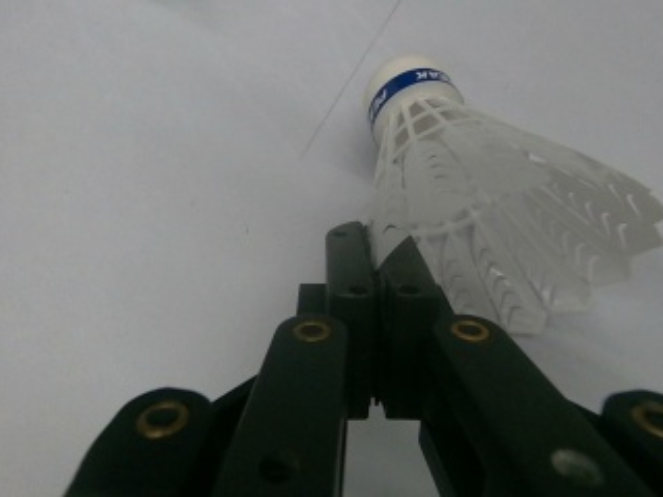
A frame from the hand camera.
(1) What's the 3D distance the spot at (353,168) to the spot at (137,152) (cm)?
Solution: distance from the spot at (353,168) to the spot at (137,152) is roughly 7.2cm
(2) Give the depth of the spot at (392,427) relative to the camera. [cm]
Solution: The spot at (392,427) sits 11.3cm from the camera.
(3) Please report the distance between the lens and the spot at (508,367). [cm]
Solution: The z-distance from the camera to the spot at (508,367) is 6.5cm.
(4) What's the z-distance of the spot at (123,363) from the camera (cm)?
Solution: Measured from the camera, the spot at (123,363) is 12.4cm away.
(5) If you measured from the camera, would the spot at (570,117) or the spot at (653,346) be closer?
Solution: Between the spot at (570,117) and the spot at (653,346), the one more in the foreground is the spot at (653,346).
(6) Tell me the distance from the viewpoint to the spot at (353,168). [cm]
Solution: From the lens, the spot at (353,168) is about 14.0cm away.
